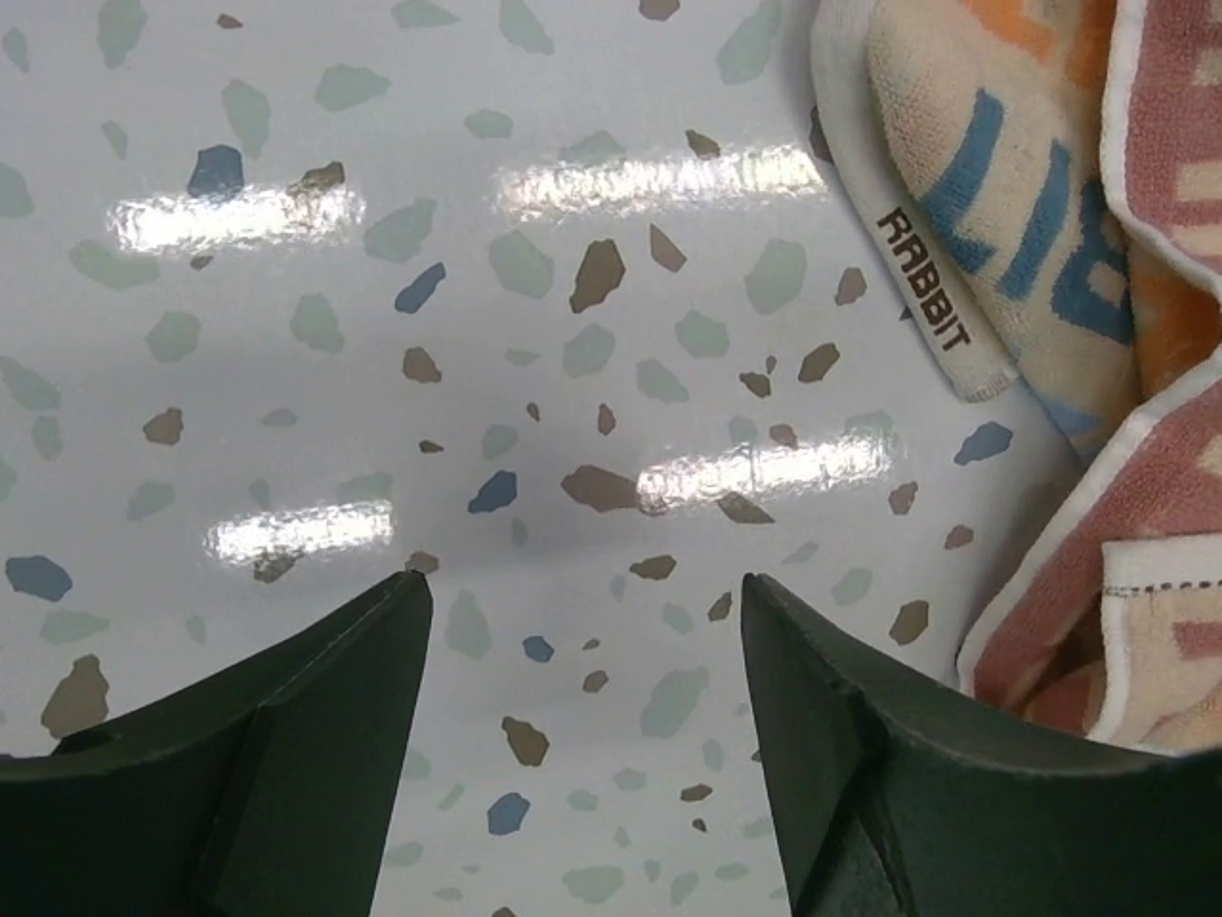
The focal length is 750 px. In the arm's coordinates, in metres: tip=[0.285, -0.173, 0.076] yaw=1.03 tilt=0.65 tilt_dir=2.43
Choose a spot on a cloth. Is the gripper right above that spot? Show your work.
Cloth: pixel (986, 86)
Spot straight below the gripper: (562, 505)
Error right in the image ~ 0.105 m
Error up in the image ~ 0.109 m
Image right, in the arm's axes = (cos(yaw), sin(yaw)) = (cos(1.03), sin(1.03)) = (0.515, 0.857)
Image up, in the arm's axes = (-sin(yaw), cos(yaw)) = (-0.857, 0.515)
Move = error right * image right + error up * image up = 0.105 * (0.515, 0.857) + 0.109 * (-0.857, 0.515) = (-0.039, 0.146) m
New position = tip + move = (0.285, -0.173) + (-0.039, 0.146) = (0.246, -0.027) m
Distance to move = sqrt((-0.039)**2 + 0.146**2) = 0.151 m
Lined up (within 0.02 m)? 0.151 >= 0.02, so no
